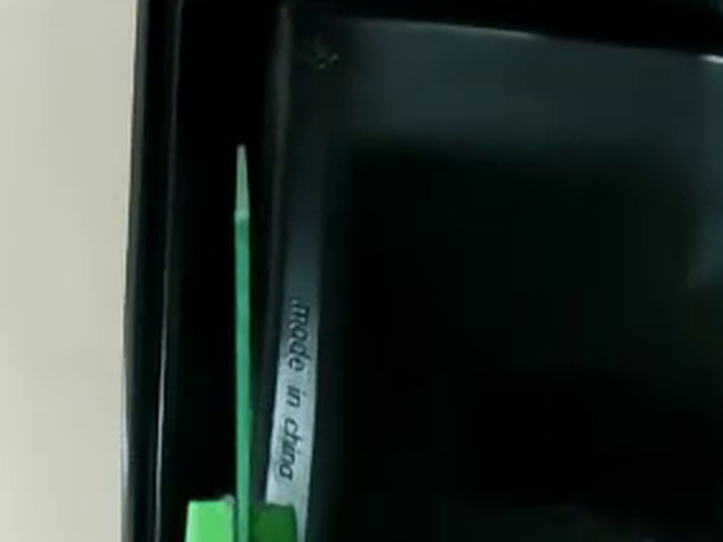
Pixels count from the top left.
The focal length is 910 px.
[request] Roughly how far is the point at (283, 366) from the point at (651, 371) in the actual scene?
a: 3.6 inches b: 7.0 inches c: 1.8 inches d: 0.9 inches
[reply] a
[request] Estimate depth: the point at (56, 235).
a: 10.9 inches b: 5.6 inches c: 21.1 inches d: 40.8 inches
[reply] a
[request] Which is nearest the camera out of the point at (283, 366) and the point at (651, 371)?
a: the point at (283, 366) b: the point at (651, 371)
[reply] b
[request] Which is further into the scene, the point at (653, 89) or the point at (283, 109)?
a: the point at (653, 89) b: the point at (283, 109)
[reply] b
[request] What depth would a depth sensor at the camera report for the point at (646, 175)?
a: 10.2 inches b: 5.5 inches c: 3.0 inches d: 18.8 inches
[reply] b
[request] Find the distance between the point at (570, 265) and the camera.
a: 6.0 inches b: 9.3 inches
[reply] a
